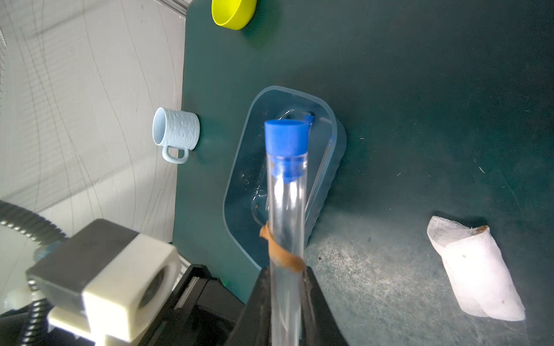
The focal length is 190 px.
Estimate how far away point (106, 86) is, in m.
0.503
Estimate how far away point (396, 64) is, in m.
0.248
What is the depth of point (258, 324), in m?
0.069
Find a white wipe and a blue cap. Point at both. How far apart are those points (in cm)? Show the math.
White wipe: pixel (482, 282), depth ≈ 18.7 cm
Blue cap: pixel (291, 129), depth ≈ 7.3 cm
Offset across the image ≈ 22.2 cm
Depth offset = 18.7 - 7.3 = 11.4 cm
Straight-line distance = √(offset across the image² + depth offset²) = √(22.2² + 11.4²) = 25.0 cm
